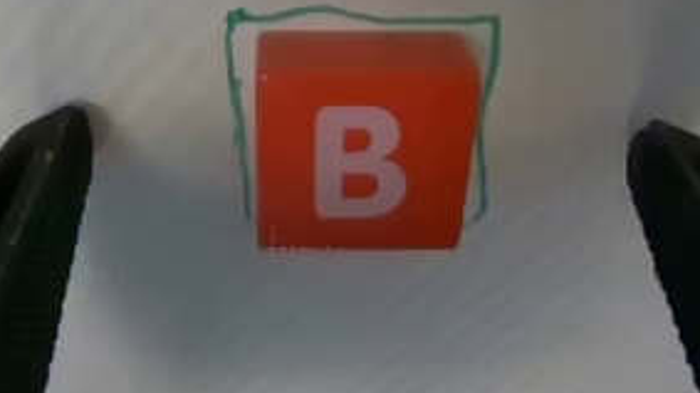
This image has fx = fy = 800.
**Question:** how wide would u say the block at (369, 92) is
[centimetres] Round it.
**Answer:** 3

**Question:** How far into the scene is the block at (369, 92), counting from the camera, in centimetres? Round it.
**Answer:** 11

